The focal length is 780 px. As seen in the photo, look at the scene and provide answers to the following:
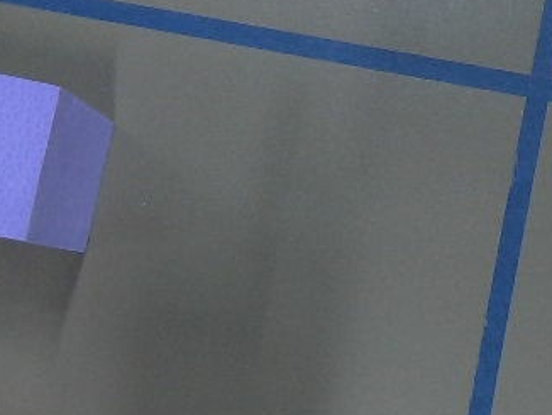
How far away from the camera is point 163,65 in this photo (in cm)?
37.0

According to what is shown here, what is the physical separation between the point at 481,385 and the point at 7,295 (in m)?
0.22

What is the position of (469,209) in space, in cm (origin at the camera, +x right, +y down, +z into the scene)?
(8.7, 0.1, 34.5)

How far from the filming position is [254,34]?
0.37 m

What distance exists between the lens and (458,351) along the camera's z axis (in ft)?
1.11

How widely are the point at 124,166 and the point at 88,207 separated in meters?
0.03

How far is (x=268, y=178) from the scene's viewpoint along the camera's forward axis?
0.36m

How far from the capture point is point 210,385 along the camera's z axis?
0.35 metres

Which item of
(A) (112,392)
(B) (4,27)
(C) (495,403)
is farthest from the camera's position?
(B) (4,27)

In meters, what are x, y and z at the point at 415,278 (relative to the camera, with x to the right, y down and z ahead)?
(0.062, 0.032, 0.345)

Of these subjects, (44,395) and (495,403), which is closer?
(495,403)

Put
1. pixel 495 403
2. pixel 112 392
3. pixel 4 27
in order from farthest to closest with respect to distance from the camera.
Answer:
pixel 4 27 → pixel 112 392 → pixel 495 403

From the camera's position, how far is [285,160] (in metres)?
0.36

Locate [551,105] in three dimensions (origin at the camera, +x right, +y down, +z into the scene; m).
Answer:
(0.124, -0.046, 0.346)

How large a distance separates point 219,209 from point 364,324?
0.08 meters

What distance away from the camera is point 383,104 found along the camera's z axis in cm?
35.5

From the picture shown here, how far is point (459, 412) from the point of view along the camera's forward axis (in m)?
0.34

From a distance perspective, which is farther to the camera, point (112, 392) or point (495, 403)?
point (112, 392)

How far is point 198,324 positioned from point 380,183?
0.338ft

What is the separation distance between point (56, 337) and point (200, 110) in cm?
12.1

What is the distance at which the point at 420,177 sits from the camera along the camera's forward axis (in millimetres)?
349

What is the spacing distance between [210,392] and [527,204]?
16.5 centimetres
